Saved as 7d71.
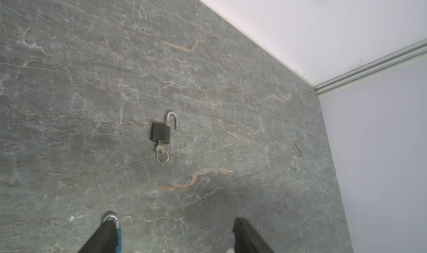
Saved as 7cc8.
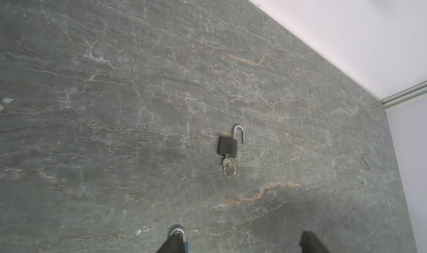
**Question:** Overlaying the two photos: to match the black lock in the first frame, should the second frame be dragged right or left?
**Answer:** Left.

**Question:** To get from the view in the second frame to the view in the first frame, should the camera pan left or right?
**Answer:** Right.

